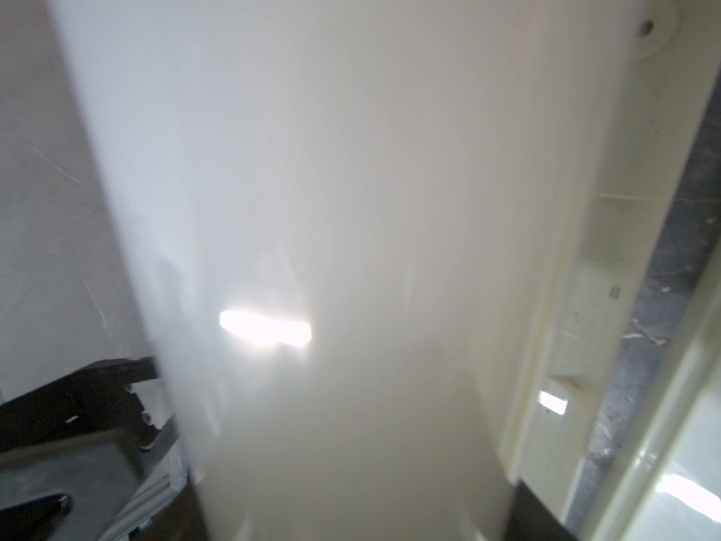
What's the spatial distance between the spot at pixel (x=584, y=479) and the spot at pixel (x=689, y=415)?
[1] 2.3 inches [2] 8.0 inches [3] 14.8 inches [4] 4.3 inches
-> [1]
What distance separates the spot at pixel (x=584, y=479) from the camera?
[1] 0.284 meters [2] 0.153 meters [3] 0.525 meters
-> [2]
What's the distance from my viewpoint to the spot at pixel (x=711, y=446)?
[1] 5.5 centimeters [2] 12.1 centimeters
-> [2]
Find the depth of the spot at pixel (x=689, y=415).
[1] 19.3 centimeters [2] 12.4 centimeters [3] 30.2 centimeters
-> [2]
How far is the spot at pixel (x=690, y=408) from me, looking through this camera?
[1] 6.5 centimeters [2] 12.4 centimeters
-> [2]
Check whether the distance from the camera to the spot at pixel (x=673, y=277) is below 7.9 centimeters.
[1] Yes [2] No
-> [2]
